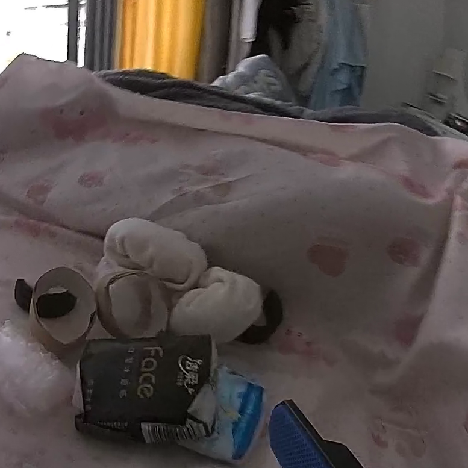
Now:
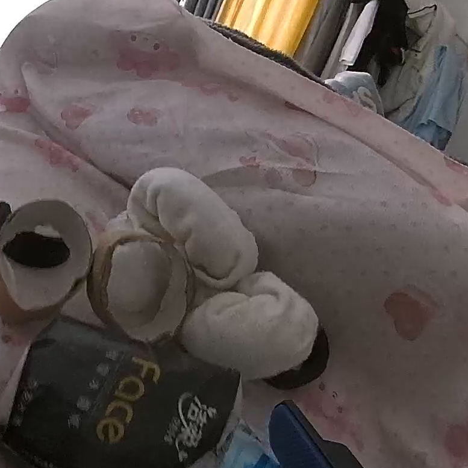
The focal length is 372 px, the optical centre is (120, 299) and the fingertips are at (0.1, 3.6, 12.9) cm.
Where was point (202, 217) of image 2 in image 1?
[158, 246]
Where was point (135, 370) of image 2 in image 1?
[148, 353]
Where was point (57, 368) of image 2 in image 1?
[101, 369]
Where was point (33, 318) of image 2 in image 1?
[73, 347]
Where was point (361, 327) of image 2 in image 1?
[297, 279]
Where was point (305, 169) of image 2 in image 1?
[221, 183]
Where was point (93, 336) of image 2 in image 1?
[115, 344]
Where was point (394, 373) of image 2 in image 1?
[336, 302]
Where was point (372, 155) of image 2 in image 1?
[268, 151]
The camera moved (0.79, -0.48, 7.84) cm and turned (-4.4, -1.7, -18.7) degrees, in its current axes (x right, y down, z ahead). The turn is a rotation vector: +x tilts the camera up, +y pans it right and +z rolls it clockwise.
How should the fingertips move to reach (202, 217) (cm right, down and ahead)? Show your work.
Match in image 1: (158, 246)
Lens distortion: too large to triangulate
Estimated depth ≈ 16.4 cm
Right of the camera ≈ 3.7 cm
Down from the camera ≈ -3.8 cm
Offset = (right, down, depth) - fingertips = (3.7, -3.8, 16.4) - (0.1, 3.6, 12.9) = (3.6, -7.4, 3.5) cm
Is that point where the fingertips would close? no
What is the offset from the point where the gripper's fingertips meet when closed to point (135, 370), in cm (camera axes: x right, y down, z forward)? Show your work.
Match in image 1: (148, 353)
Lens distortion: small
Corrected for the turn = (148, 353) rotated by (4.4, 1.7, 18.7) degrees = (145, 333)
Shift in y = 333 - 370 = -37 px
Pixels from centre = 333 - 299 = 34 px
Depth = (focal length * move down - pixels from centre * move ahead) / shift = (372 * (-0.48) - 34 * 7.84) / (-37) = (-178.56 - 266.56) / (-37) = -445.12 / (-37) = 12.0 cm
Right of the camera = (x - centre x) * depth / focal length = (135 - 120) * 12.0 / 372 = 0.5 cm
Down from the camera = (y - centre y) * depth / focal length = (370 - 299) * 12.0 / 372 = 2.3 cm
Offset = (right, down, depth) - fingertips = (0.5, 2.3, 12.0) - (0.1, 3.6, 12.9) = (0.4, -1.3, -0.9) cm
Is that point where the fingertips would close? maybe
